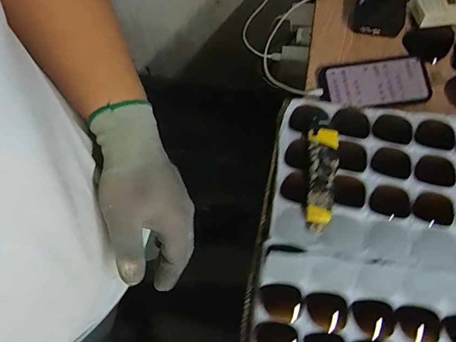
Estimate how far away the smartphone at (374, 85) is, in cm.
56.6
